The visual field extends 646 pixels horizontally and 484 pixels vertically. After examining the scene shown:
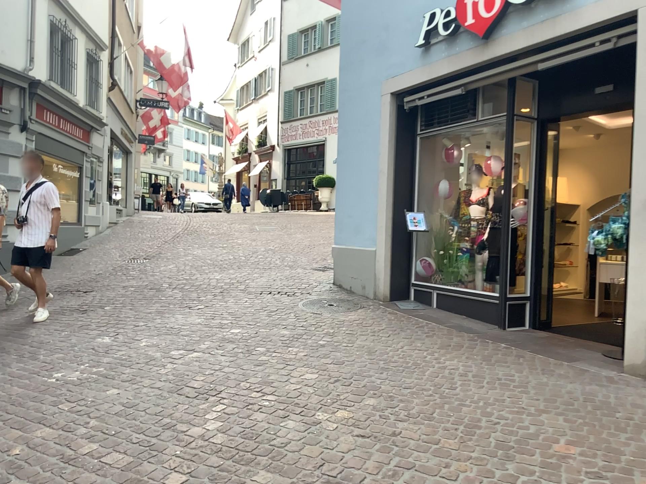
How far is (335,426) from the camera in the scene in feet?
9.96

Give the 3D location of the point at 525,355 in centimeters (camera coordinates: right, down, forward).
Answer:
(172, 94, 445)

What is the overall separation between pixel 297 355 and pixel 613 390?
2.30 m

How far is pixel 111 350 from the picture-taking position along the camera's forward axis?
474 cm

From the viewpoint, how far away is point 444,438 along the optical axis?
285 cm

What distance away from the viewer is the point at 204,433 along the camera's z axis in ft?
9.85

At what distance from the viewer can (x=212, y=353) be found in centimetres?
455

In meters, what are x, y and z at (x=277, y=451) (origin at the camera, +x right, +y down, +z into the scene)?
(-0.21, 1.07, 2.76)

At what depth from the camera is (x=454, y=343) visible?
4.86m

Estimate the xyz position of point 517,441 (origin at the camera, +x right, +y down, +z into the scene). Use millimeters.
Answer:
(1041, 1038, 2799)

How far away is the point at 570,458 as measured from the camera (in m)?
2.59

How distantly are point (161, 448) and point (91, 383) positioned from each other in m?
1.34

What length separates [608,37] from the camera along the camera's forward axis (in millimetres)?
4145

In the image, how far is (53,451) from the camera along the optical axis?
2854mm
